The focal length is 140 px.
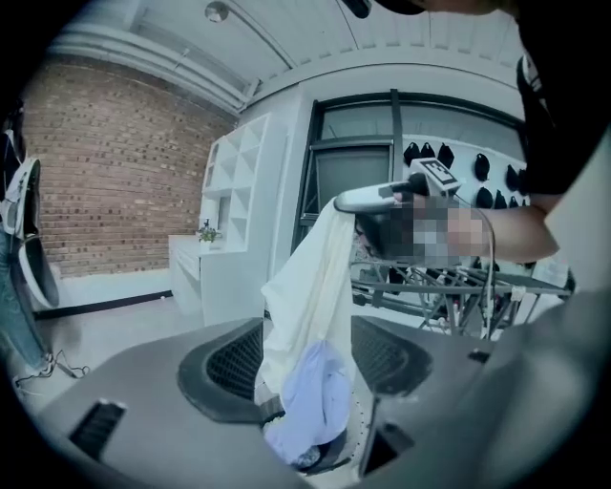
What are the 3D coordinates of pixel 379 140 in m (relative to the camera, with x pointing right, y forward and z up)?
(0.653, 1.068, 0.963)

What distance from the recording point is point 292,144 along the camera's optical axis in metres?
1.220

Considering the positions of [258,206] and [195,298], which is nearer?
[258,206]

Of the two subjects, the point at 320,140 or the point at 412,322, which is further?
the point at 320,140

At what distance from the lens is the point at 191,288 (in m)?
1.161

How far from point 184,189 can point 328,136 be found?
6.081ft

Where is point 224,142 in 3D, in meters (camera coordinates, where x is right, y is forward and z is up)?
(-0.915, 1.253, 1.134)

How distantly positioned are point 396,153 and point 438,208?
51.13 inches

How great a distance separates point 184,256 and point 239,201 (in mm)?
634

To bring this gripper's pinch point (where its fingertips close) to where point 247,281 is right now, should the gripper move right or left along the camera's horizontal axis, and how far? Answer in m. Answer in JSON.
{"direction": "left", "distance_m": 0.494}

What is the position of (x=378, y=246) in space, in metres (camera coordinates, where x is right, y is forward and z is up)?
(0.101, 0.195, -0.002)

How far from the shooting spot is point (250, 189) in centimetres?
103.4

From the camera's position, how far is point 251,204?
100.2 centimetres

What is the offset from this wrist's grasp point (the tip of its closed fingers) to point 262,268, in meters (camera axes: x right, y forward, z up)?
(-0.412, 1.110, -0.150)

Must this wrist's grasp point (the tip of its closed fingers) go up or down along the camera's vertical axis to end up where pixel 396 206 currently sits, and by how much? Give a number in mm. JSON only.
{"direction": "up", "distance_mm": 103}

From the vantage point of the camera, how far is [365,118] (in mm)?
1270

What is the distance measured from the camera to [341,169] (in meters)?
1.438

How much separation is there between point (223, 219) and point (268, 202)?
3.007 ft

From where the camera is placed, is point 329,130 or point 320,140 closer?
point 320,140

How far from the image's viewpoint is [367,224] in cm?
19.6

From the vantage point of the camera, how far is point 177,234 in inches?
53.36

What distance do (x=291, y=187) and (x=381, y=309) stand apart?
1408mm

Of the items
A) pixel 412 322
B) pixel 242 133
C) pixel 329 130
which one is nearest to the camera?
pixel 412 322

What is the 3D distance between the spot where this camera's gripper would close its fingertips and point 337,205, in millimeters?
137

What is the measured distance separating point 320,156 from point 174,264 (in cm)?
190.2

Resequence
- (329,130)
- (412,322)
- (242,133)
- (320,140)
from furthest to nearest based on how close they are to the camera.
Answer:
(329,130) → (320,140) → (242,133) → (412,322)

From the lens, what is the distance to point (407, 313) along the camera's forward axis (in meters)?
1.052
